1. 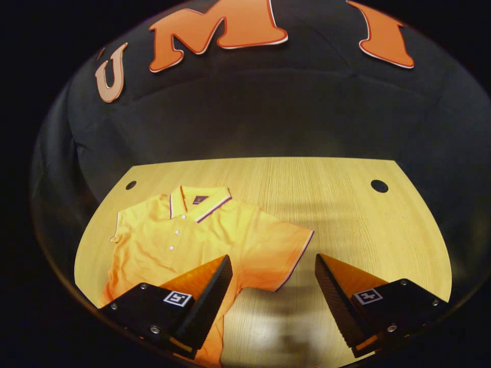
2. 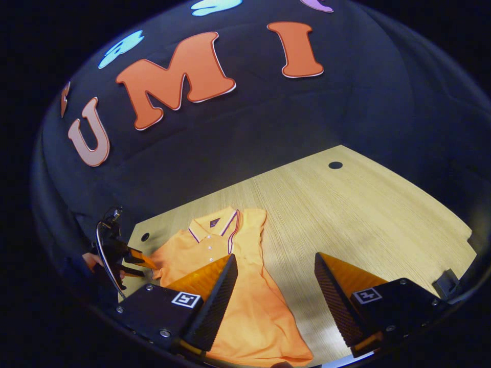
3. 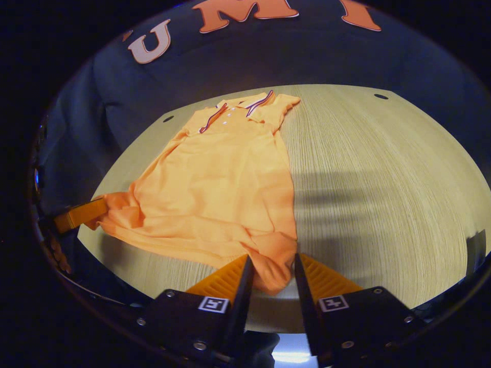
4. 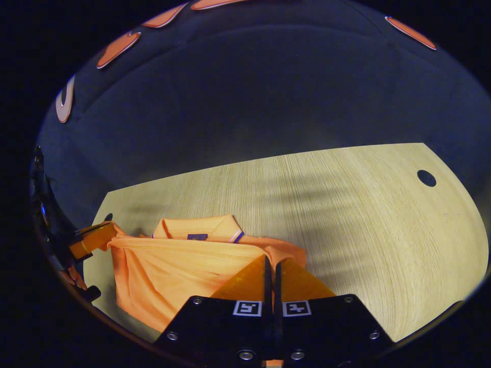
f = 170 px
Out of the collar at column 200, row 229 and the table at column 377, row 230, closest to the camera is the table.
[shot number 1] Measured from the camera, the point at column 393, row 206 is 26 cm away.
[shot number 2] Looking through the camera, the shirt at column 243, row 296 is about 25 cm away.
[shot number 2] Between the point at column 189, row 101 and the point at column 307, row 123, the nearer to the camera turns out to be the point at column 189, row 101.
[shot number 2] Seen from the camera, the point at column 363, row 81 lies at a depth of 40 cm.
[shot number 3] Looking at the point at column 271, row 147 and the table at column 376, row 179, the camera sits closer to the table at column 376, row 179.
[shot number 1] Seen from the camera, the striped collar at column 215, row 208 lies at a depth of 35 cm.
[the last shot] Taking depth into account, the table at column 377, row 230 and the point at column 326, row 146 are 21 cm apart.
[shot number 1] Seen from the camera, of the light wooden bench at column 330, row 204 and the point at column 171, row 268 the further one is the light wooden bench at column 330, row 204.
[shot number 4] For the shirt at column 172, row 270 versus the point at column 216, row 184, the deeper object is the point at column 216, row 184.
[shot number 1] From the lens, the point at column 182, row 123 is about 43 cm away.
